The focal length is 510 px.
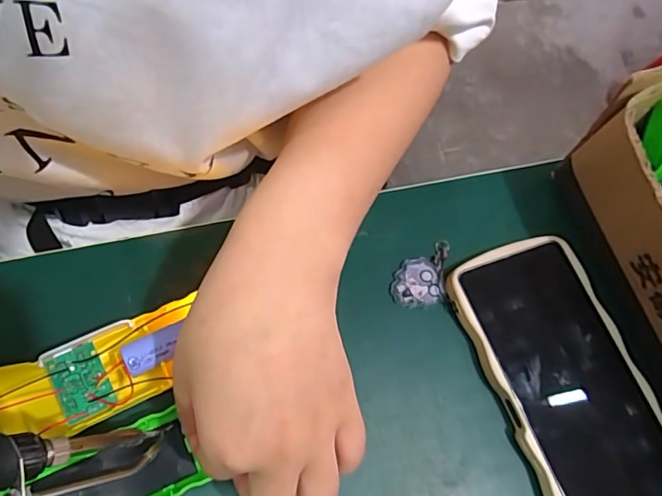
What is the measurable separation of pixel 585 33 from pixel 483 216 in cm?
138.3

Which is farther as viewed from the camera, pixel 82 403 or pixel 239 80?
pixel 82 403

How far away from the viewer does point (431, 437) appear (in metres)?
0.290

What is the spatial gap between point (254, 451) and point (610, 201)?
248mm

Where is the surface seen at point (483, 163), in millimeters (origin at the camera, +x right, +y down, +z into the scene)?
(355, -197, 1290)

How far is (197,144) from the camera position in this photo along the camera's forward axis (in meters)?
0.204

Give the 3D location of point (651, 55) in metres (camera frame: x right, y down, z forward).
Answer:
(0.796, -0.480, 1.442)

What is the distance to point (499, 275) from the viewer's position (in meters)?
0.322

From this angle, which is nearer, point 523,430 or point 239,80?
point 239,80

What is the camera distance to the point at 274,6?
0.567ft

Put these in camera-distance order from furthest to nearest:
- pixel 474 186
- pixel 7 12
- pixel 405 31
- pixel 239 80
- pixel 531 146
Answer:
1. pixel 531 146
2. pixel 474 186
3. pixel 405 31
4. pixel 239 80
5. pixel 7 12

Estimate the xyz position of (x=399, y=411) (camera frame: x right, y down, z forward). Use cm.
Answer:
(3.8, 9.4, 29.2)

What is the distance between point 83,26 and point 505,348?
265 millimetres

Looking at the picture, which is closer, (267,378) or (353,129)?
(267,378)

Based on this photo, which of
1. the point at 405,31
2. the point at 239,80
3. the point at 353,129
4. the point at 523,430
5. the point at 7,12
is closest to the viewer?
the point at 7,12

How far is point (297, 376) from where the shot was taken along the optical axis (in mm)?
202

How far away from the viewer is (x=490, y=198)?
0.356 m

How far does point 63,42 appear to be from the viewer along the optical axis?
15.0 cm

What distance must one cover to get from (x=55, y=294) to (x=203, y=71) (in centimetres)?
18.3

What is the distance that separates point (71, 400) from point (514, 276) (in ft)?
0.860

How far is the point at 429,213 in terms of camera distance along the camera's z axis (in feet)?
1.125

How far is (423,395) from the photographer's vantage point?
298mm

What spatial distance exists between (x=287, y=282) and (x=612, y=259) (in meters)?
0.224
